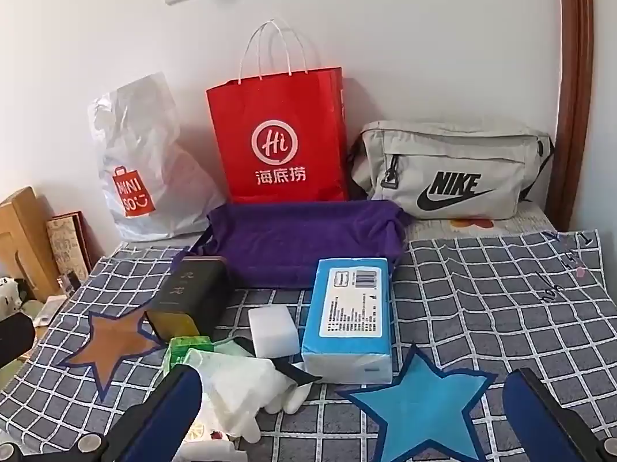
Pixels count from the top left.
Which way, right or left in the camera's view, would the orange star located at (116, 338) move if kicked on the side turned toward the blue tissue pack located at (347, 333)?
[A] left [B] right
[A]

Which way would a fan aimed from the blue tissue pack located at (347, 333) at the orange star located at (116, 338) push the air, left or right as seen by the camera?
[A] left [B] right
[A]

If a sorter got both items wrong, which would it have put in the 'large' bin: the blue tissue pack located at (347, 333) or the grey Nike pouch located at (439, 170)?
[A] the blue tissue pack [B] the grey Nike pouch
[A]

If both were equally far from the lens, would the grey Nike pouch located at (439, 170) block more of the view behind it than the blue tissue pack located at (347, 333)?
[A] no [B] yes
[B]

